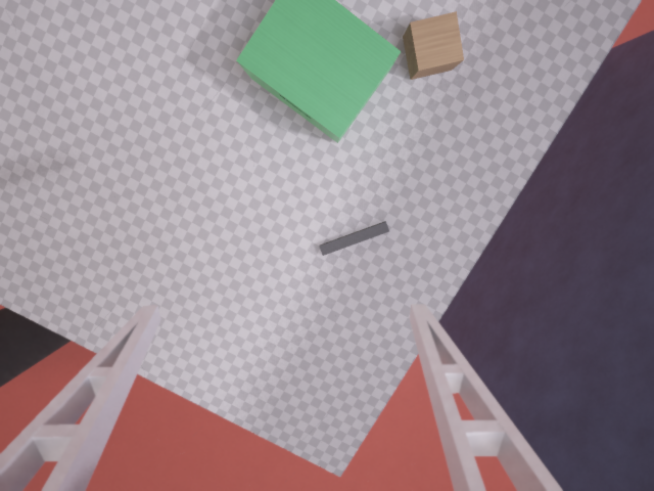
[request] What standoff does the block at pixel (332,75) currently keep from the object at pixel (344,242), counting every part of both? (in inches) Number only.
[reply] 3.0
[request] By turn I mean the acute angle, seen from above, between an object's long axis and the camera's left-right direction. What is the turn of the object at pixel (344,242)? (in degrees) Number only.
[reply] 20
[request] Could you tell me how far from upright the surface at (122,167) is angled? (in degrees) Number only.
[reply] 90
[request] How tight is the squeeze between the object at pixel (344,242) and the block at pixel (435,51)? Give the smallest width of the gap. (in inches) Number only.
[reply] 4.6
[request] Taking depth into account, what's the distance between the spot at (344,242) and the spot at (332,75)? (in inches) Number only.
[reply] 5.4
